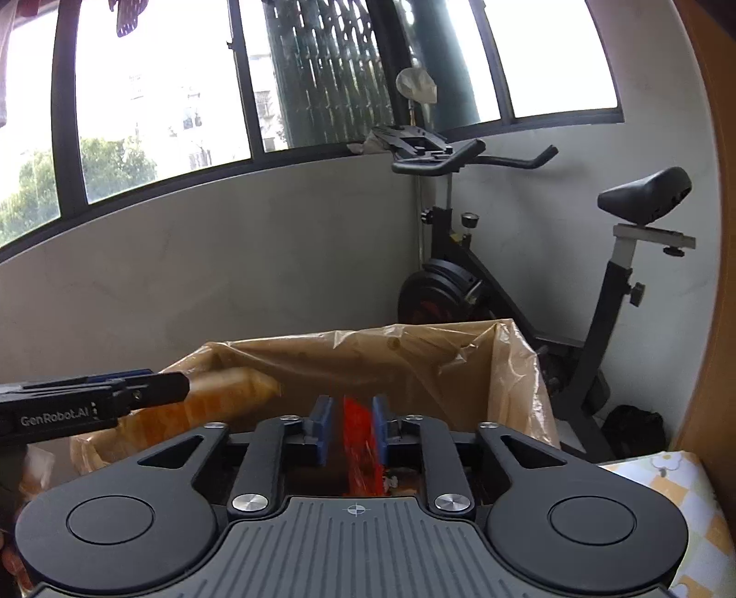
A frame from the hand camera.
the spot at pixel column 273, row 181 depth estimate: 1.096 metres
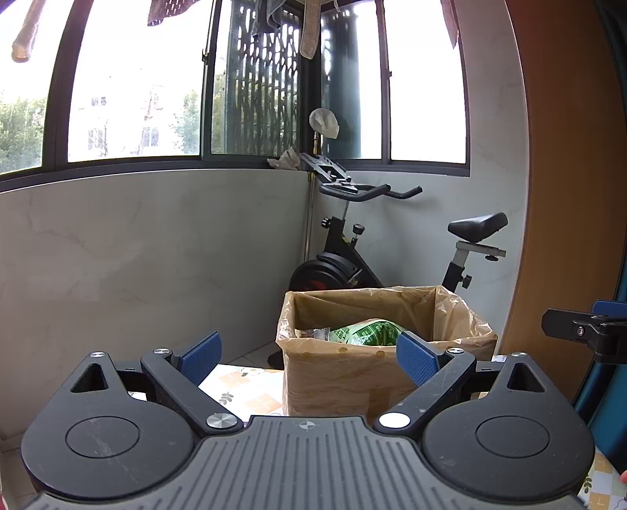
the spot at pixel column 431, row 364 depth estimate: 0.100 metres
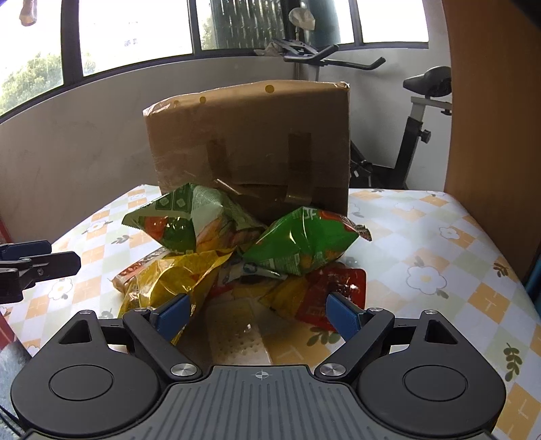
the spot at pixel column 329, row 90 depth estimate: 0.254 metres
